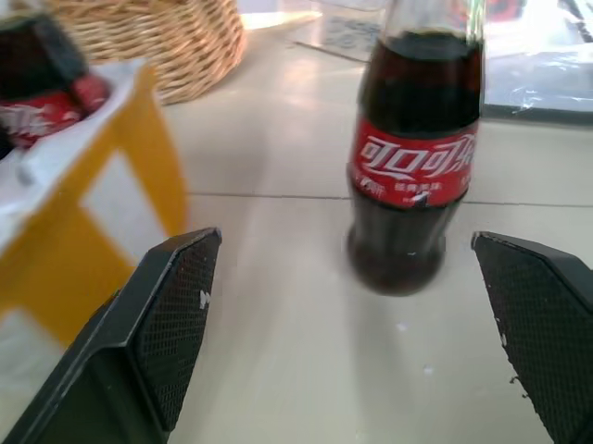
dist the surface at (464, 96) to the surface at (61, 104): 17.6 cm
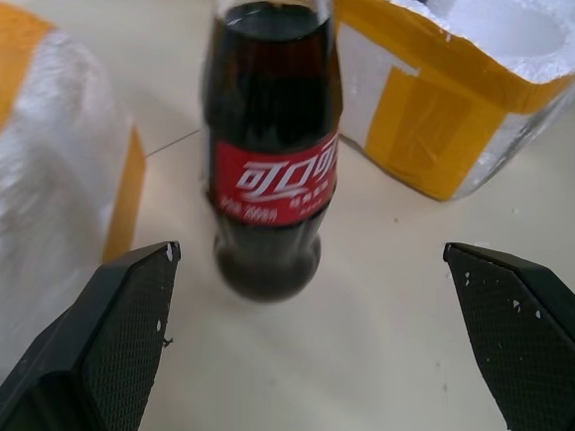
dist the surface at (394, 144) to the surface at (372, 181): 3.0 cm
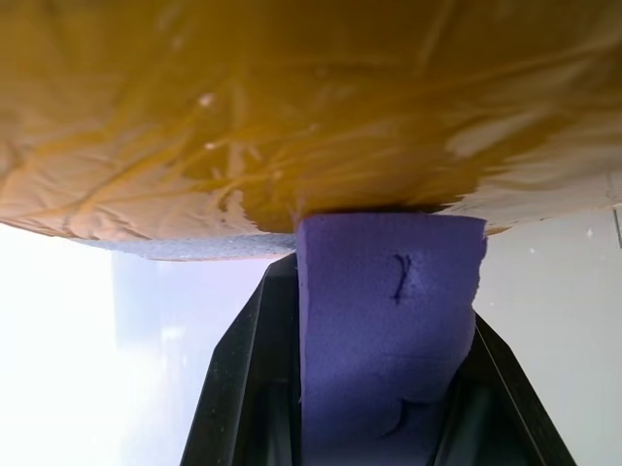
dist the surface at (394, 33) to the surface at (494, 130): 2.3 cm
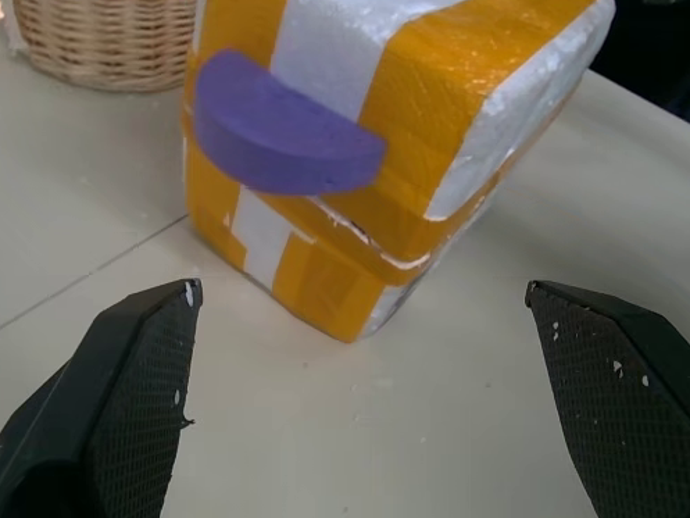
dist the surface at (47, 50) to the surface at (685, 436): 47.1 cm
